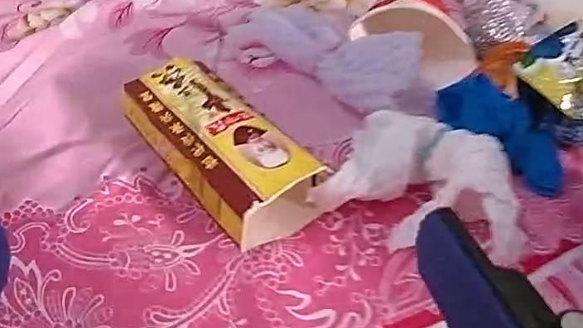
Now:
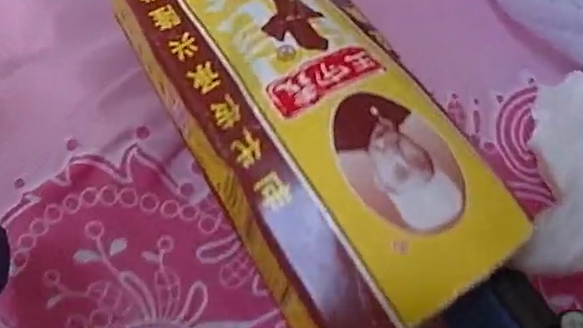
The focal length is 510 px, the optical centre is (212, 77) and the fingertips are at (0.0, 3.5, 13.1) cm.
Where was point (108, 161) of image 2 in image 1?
[127, 182]
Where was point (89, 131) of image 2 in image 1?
[117, 169]
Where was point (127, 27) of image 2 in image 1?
[133, 118]
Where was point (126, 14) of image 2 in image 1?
[133, 110]
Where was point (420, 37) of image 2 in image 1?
[289, 116]
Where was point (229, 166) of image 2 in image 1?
[190, 160]
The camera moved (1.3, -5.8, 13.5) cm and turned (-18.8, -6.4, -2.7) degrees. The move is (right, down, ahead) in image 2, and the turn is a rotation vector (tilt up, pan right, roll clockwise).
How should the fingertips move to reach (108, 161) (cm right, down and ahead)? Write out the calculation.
Same point in image 1: (127, 182)
Lens distortion: small
With the camera's turn undone = (127, 182) rotated by (18.8, 6.4, 2.7) degrees = (185, 10)
Disparity in y = 10 − 161 = -151 px
Pixels from centre = 10 − 77 = -67 px
Depth = (focal length × move down − pixels from centre × move ahead) / disparity = (510 × (-5.8) − (-67) × 13.5) / (-151) = (-2958 − (-904.5)) / (-151) = -2053.5 / (-151) = 13.6 cm
Right of the camera = (x − centre x) × depth / focal length = (108 − 212) × 13.6 / 510 = -2.8 cm
Down from the camera = (y − centre y) × depth / focal length = (161 − 77) × 13.6 / 510 = 2.2 cm
Offset = (right, down, depth) − fingertips = (-2.8, 2.2, 13.6) − (0.0, 3.5, 13.1) = (-2.8, -1.3, 0.5) cm
Is that point where the fingertips would close? maybe
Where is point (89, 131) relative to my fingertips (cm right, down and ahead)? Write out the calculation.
Same point in image 1: (117, 169)
Lens distortion: small
With the camera's turn undone = (117, 169) rotated by (18.8, 6.4, 2.7) degrees = (175, -3)
Disparity in y = -3 − 131 = -134 px
Pixels from centre = -3 − 77 = -80 px
Depth = (focal length × move down − pixels from centre × move ahead) / disparity = (510 × (-5.8) − (-80) × 13.5) / (-134) = (-2958 − (-1080)) / (-134) = -1878 / (-134) = 14.0 cm
Right of the camera = (x − centre x) × depth / focal length = (89 − 212) × 14.0 / 510 = -3.4 cm
Down from the camera = (y − centre y) × depth / focal length = (131 − 77) × 14.0 / 510 = 1.5 cm
Offset = (right, down, depth) − fingertips = (-3.4, 1.5, 14.0) − (0.0, 3.5, 13.1) = (-3.4, -2.0, 0.9) cm
Is that point where the fingertips would close? maybe
